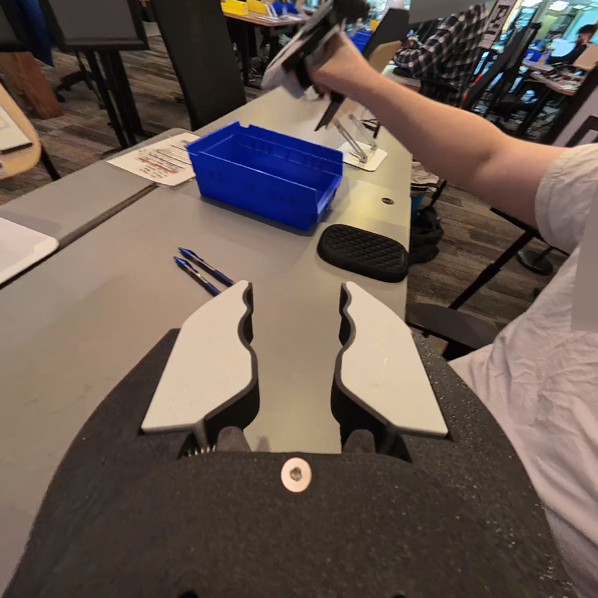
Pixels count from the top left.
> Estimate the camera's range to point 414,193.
About 1.630 metres
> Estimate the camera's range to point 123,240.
About 0.450 metres
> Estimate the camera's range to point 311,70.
About 0.405 metres
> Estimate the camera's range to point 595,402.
About 0.219 metres
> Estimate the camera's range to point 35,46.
About 2.094 metres
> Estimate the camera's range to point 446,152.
About 0.410 metres
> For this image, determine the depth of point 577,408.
About 0.227 metres
